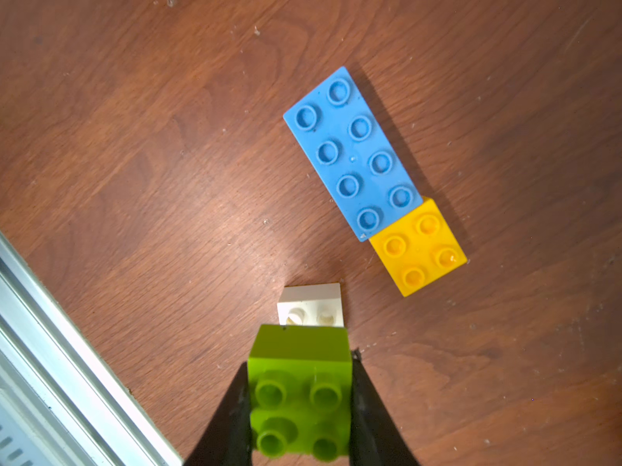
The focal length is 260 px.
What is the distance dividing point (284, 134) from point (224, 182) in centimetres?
3.9

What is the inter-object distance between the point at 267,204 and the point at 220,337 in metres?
0.08

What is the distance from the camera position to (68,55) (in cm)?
12.9

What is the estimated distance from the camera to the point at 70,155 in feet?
0.46

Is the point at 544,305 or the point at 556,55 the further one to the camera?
the point at 544,305

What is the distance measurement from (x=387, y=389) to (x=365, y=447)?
3.59 inches

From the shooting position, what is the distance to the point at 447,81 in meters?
0.12

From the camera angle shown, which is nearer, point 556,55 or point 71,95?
point 556,55

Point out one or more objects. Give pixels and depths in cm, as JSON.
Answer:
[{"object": "white brick", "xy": [311, 307], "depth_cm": 12.8}, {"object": "lime green brick", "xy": [301, 387], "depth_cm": 8.0}, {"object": "yellow brick", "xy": [418, 247], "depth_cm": 11.5}, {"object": "long blue brick", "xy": [350, 154], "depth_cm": 10.9}]

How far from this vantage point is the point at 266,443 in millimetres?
81

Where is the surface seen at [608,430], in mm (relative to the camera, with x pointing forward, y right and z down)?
(146, 162, 100)

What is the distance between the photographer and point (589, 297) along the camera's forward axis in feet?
0.43

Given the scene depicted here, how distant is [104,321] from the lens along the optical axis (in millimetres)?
161

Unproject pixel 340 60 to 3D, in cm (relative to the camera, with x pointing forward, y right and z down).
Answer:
(11.9, 1.3, -7.4)

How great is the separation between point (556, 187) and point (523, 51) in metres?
0.06

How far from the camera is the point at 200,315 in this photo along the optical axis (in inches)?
6.05

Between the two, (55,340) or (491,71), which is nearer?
(491,71)

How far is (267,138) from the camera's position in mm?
129
